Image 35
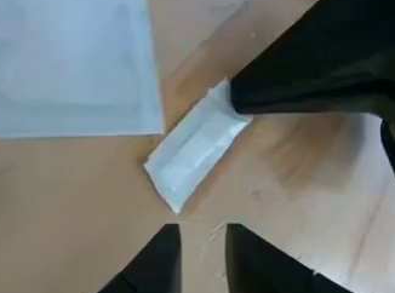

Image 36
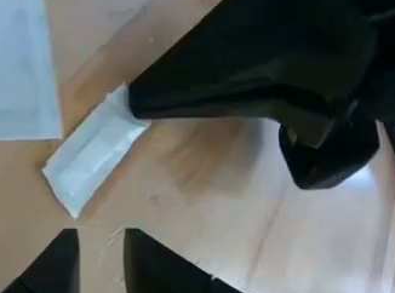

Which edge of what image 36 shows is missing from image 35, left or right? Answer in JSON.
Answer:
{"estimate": "right"}
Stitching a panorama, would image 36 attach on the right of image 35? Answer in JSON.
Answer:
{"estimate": "yes"}
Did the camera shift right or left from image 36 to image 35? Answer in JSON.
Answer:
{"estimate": "left"}
